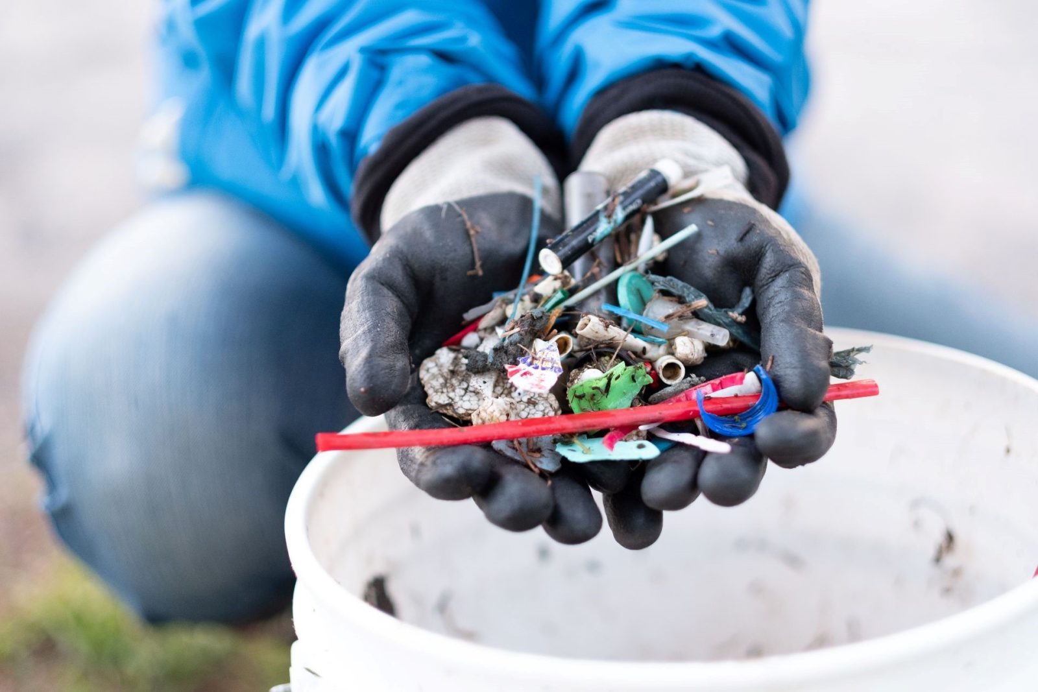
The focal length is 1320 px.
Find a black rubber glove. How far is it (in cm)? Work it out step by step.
Position in the image: (717, 272)
Endpoints: (680, 69), (750, 492)
Size in pixels = √((750 - 680)² + (492 - 69)²) = 429 px
Actual size ≈ 15.8 cm
Depth = focal length · actual size / size in pixels = 1320 · 15.8 / 429 = 48.6 cm
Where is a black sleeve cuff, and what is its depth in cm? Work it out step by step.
Position in the image: (702, 109)
Endpoints: (602, 90), (785, 152)
Size in pixels = √((785 - 602)² + (152 - 90)²) = 193 px
Actual size ≈ 8.6 cm
Depth = focal length · actual size / size in pixels = 1320 · 8.6 / 193 = 58.8 cm
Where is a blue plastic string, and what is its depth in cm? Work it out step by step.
Position in the image: (532, 245)
Endpoints: (514, 318), (540, 176)
Size in pixels = √((540 - 514)² + (318 - 176)²) = 144 px
Actual size ≈ 5.7 cm
Depth = focal length · actual size / size in pixels = 1320 · 5.7 / 144 = 52.2 cm
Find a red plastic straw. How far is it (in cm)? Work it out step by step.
Position in the image: (566, 421)
Endpoints: (321, 446), (877, 388)
Size in pixels = √((877 - 321)² + (446 - 388)²) = 559 px
Actual size ≈ 18.0 cm
Depth = focal length · actual size / size in pixels = 1320 · 18.0 / 559 = 42.5 cm
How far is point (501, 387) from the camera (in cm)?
46.4
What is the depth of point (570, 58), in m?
0.628
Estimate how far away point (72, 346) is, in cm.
66.1
